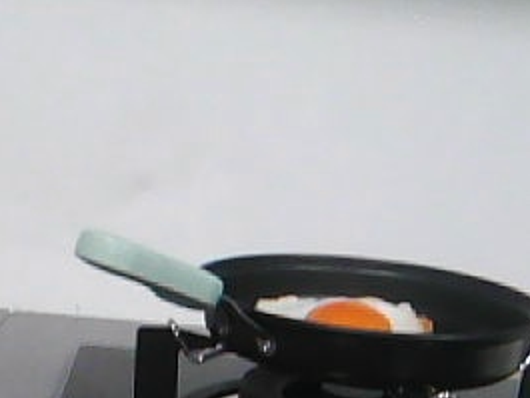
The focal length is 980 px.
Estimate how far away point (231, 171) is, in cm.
71.3
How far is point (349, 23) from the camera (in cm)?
68.9
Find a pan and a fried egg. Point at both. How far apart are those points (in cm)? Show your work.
Pan: pixel (483, 343), depth ≈ 38.8 cm
Fried egg: pixel (371, 313), depth ≈ 44.8 cm
Difference across the image ≈ 3.7 cm
Depth difference = 44.8 − 38.8 = 6.0 cm
Total distance = √(difference across the image² + depth difference²) = √(3.7² + 6.0²) = 7.0 cm
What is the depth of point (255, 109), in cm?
70.2
